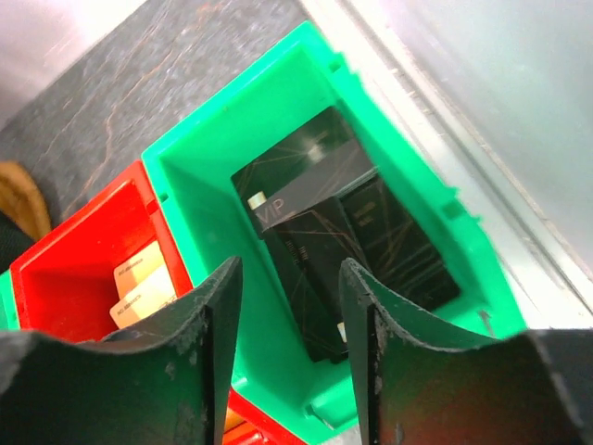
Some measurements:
[request] Is the distance from the camera to the spot at pixel 131,149 greater than the distance to the spot at pixel 372,353? Yes or no?
[reply] yes
[request] The spot at pixel 241,170 — depth? (Unit: millimeters) A rough figure will do.
[reply] 249
[request] Is the spot at pixel 393,44 set back farther from the camera than the spot at pixel 385,399? Yes or no?
[reply] yes
[request] So how far away from us is the spot at pixel 372,299 in this picture? (Unit: millimeters) A rough figure will do.
[reply] 99
[request] The spot at pixel 516,321 is how far from the camera? (Unit: millimeters) A rough figure will do.
[reply] 152
[request] Judging from the image, how far is the spot at pixel 385,399 from the spot at pixel 393,44? (Unit: millimeters) A rough figure will do.
[reply] 289
[request] How far is it from the spot at pixel 516,321 over to the spot at pixel 372,353? (Unit: millimeters) A rough figure will do.
[reply] 96
